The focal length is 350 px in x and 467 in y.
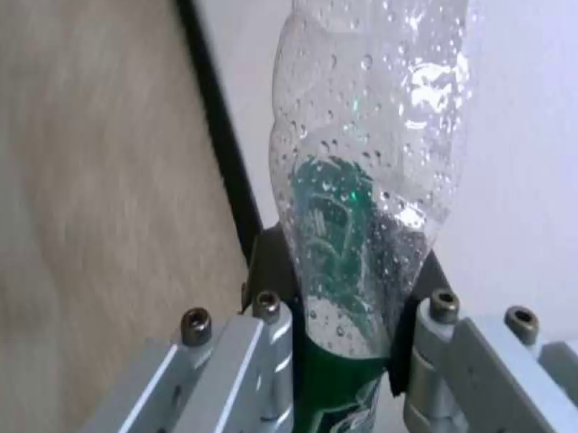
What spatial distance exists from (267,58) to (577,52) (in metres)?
0.467

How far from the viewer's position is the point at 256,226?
0.653m

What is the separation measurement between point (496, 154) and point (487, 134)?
27 millimetres

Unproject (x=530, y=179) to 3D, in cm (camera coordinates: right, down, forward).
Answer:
(36.2, -4.2, 51.1)

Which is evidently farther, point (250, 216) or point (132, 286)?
point (250, 216)

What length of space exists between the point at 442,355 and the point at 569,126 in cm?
56.3

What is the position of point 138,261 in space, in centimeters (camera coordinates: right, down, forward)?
(-18.3, 4.1, 43.3)

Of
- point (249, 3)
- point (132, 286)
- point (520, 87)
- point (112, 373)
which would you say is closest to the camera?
point (112, 373)

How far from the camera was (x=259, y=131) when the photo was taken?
2.092 feet

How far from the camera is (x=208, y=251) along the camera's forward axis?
566 mm

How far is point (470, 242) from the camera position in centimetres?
54.2

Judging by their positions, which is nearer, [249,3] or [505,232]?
[505,232]

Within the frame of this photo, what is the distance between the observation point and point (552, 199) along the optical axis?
0.503 metres

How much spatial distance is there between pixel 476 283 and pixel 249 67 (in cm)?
47.1

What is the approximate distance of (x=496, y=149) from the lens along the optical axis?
20.59 inches

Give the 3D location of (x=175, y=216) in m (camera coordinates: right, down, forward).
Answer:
(-0.167, 0.000, 0.524)

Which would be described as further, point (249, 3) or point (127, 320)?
point (249, 3)

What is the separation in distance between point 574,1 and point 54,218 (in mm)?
686

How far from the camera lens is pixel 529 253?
0.517 m

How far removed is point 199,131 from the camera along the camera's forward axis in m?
0.599

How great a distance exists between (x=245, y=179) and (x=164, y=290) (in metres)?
0.244

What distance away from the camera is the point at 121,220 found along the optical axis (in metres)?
0.432

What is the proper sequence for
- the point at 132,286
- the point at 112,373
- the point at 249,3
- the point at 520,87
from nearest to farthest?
the point at 112,373 < the point at 132,286 < the point at 520,87 < the point at 249,3
